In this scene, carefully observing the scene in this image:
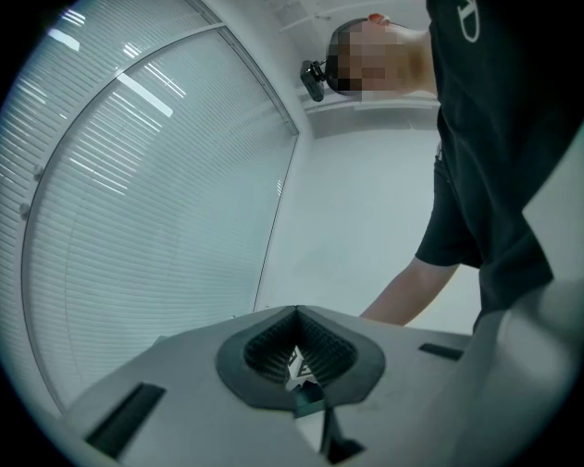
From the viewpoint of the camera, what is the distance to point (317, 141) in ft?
4.646

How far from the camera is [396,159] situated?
0.954 m

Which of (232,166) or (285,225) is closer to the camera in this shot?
(232,166)

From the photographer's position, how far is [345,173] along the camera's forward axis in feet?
3.747

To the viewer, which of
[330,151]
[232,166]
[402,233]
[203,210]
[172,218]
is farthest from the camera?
[330,151]

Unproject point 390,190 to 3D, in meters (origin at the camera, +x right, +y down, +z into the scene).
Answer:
(0.754, -0.331, 0.923)

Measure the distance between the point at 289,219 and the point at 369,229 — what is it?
620mm

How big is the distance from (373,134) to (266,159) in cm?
115.7

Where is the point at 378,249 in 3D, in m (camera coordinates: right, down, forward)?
(0.589, 0.106, 0.863)

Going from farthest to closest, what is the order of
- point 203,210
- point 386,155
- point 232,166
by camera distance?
point 386,155
point 232,166
point 203,210

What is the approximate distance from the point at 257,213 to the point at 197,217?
0.366 meters

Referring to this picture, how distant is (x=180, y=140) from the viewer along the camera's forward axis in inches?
15.94

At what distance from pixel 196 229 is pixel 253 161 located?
49.7cm

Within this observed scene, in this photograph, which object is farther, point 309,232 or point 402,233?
point 309,232

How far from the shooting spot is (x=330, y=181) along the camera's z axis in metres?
1.185

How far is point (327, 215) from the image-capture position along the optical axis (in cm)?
110.8

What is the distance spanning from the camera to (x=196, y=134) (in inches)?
17.94

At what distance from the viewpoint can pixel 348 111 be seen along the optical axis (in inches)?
54.10

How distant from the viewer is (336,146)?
1.281m

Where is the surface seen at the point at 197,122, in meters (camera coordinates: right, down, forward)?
(-0.407, -0.483, 0.442)

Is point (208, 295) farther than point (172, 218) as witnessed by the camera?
Yes

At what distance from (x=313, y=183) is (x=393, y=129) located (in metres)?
1.033

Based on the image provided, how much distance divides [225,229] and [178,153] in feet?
1.304
